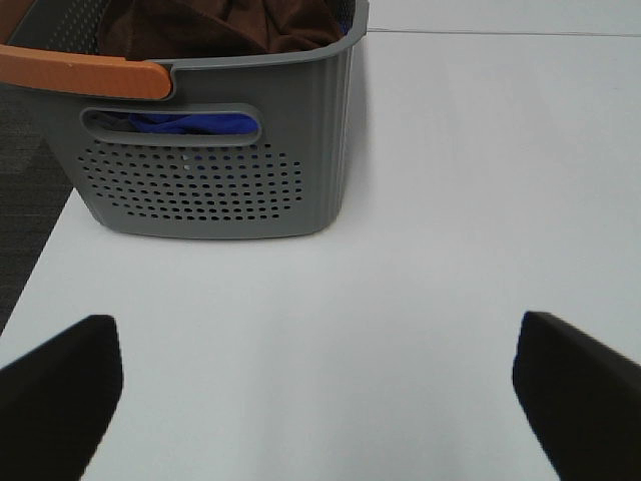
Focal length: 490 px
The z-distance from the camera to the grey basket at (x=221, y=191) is 15.6 inches.
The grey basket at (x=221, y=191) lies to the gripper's left.
